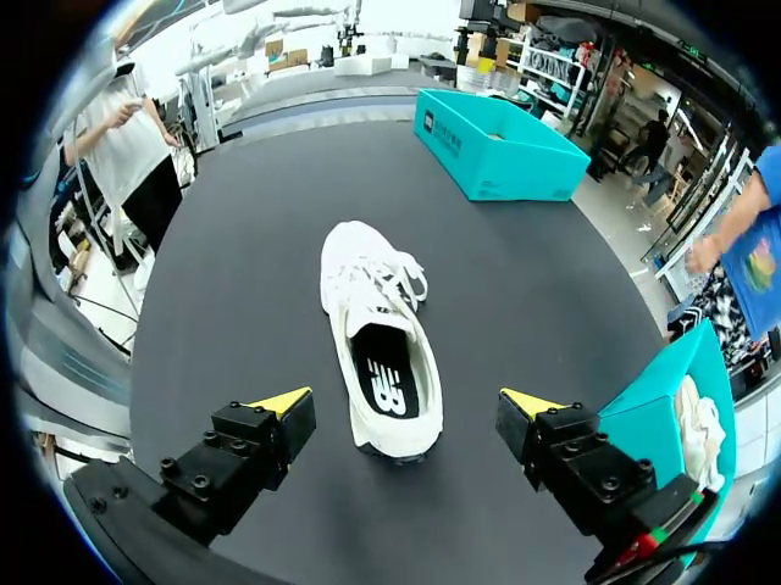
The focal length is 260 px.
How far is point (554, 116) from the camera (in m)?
2.209
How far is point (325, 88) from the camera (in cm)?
98.9
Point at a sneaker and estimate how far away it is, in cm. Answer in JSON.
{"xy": [370, 299], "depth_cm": 20.7}
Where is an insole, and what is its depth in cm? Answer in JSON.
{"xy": [381, 352], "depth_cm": 24.9}
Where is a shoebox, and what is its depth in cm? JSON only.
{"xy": [497, 151], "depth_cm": 36.3}
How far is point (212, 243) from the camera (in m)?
0.359
